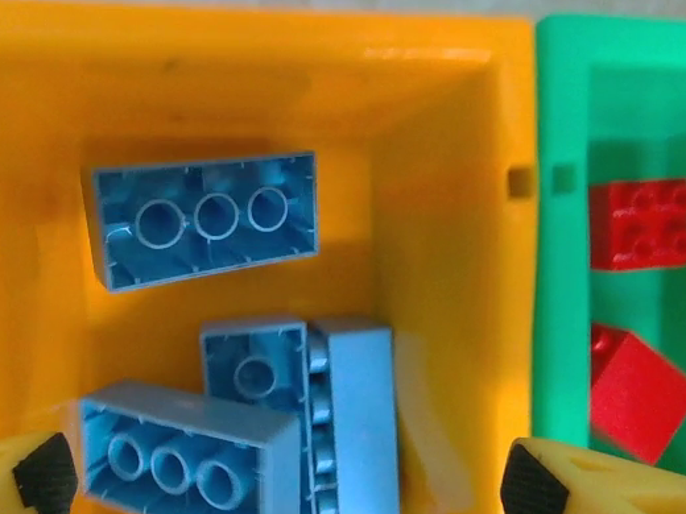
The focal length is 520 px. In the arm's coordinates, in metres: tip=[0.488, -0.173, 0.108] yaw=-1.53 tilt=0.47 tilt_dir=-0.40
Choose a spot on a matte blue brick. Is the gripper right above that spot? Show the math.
Matte blue brick: at (202, 465)
Where the gripper would land: (242, 378)
Offset right in the image ≈ -0.013 m
Offset up in the image ≈ -0.015 m
Image right, in the arm's axes = (cos(yaw), sin(yaw)) = (cos(-1.53), sin(-1.53)) = (0.041, -0.999)
Image up, in the arm's axes = (-sin(yaw), cos(yaw)) = (0.999, 0.041)
Move = offset right · image right + offset up · image up = -0.013 · (0.041, -0.999) + (-0.015) · (0.999, 0.041) = (-0.016, 0.012) m
Target = tip + move = (0.488, -0.173) + (-0.016, 0.012) = (0.472, -0.161) m
Length of the move = √((-0.016)² + 0.012²) = 0.02000 m
Lined up (within 0.02 m)? 0.02000 ≥ 0.02, so no
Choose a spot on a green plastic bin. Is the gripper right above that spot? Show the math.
Green plastic bin: at (624, 83)
Where the gripper would land: (242, 378)
Offset right in the image ≈ 0.088 m
Offset up in the image ≈ 0.080 m
Image right, in the arm's axes = (cos(yaw), sin(yaw)) = (cos(-1.53), sin(-1.53)) = (0.041, -0.999)
Image up, in the arm's axes = (-sin(yaw), cos(yaw)) = (0.999, 0.041)
Move = offset right · image right + offset up · image up = 0.088 · (0.041, -0.999) + 0.080 · (0.999, 0.041) = (0.084, -0.085) m
Target = tip + move = (0.488, -0.173) + (0.084, -0.085) = (0.572, -0.258) m
Length of the move = √(0.084² + (-0.085)²) = 0.120 m
Lined up (within 0.02 m)? 0.120 ≥ 0.02, so no
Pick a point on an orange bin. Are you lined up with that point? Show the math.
Orange bin: at (413, 108)
Where the gripper would land: (242, 378)
Offset right in the image ≈ 0.042 m
Offset up in the image ≈ 0.076 m
Image right, in the arm's axes = (cos(yaw), sin(yaw)) = (cos(-1.53), sin(-1.53)) = (0.041, -0.999)
Image up, in the arm's axes = (-sin(yaw), cos(yaw)) = (0.999, 0.041)
Move = offset right · image right + offset up · image up = 0.042 · (0.041, -0.999) + 0.076 · (0.999, 0.041) = (0.078, -0.039) m
Target = tip + move = (0.488, -0.173) + (0.078, -0.039) = (0.566, -0.212) m
Length of the move = √(0.078² + (-0.039)²) = 0.087 m
Lined up (within 0.02 m)? 0.087 ≥ 0.02, so no
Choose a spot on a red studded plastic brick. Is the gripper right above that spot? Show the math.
Red studded plastic brick: at (639, 218)
Where the gripper would land: (242, 378)
Offset right in the image ≈ 0.138 m
Offset up in the image ≈ 0.051 m
Image right, in the arm's axes = (cos(yaw), sin(yaw)) = (cos(-1.53), sin(-1.53)) = (0.041, -0.999)
Image up, in the arm's axes = (-sin(yaw), cos(yaw)) = (0.999, 0.041)
Move = offset right · image right + offset up · image up = 0.138 · (0.041, -0.999) + 0.051 · (0.999, 0.041) = (0.057, -0.136) m
Target = tip + move = (0.488, -0.173) + (0.057, -0.136) = (0.545, -0.309) m
Length of the move = √(0.057² + (-0.136)²) = 0.147 m
Lined up (within 0.02 m)? 0.147 ≥ 0.02, so no
